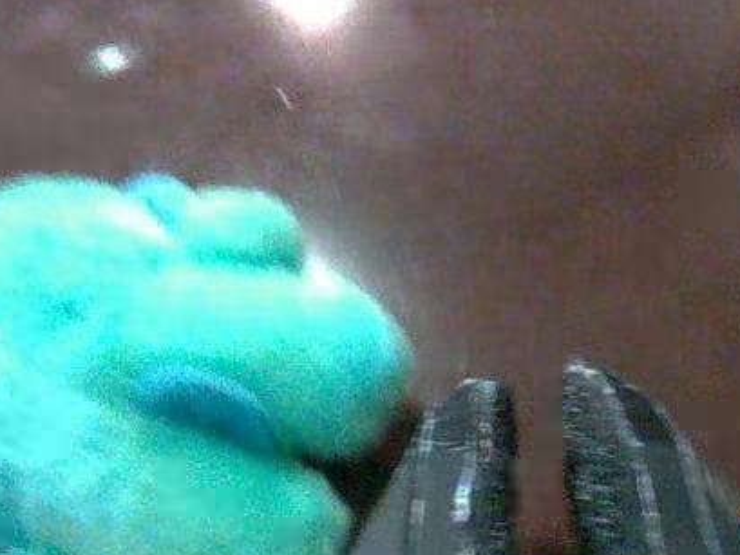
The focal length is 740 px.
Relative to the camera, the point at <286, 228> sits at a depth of 5.9 inches.
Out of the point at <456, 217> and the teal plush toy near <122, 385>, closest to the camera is the teal plush toy near <122, 385>.
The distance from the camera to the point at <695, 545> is 2.7 inches.
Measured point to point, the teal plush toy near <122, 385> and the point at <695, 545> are 3.4 inches apart.
